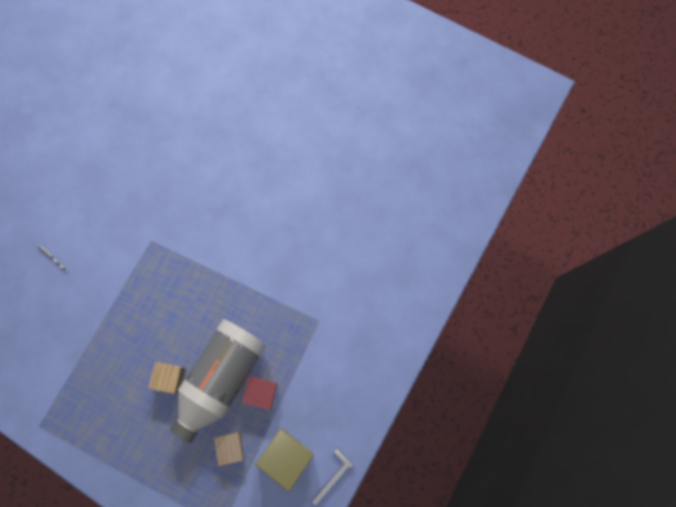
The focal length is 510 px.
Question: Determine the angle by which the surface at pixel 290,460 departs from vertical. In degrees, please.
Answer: 90°

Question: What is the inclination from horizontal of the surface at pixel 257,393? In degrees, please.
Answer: 0°

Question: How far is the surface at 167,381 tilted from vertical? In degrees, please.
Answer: 89°

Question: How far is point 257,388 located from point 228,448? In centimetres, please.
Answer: 8 centimetres

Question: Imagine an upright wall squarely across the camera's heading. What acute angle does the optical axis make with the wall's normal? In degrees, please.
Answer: 72°

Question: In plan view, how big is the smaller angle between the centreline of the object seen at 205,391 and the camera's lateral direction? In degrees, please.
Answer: 61°

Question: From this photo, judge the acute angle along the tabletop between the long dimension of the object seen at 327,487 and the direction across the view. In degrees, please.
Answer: 47°

